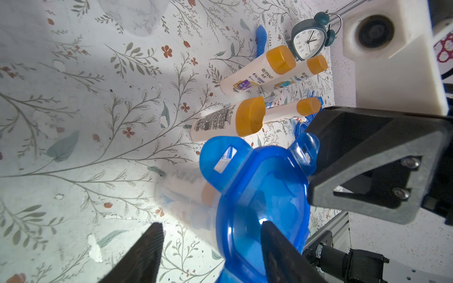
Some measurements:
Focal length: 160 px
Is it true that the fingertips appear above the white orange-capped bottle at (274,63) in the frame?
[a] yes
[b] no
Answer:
b
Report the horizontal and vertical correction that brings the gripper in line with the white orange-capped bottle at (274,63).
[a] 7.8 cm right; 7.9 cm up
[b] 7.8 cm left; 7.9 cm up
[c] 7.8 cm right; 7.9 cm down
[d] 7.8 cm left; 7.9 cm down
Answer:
a
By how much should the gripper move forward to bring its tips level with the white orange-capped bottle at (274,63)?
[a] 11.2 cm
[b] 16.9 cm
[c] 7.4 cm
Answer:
b
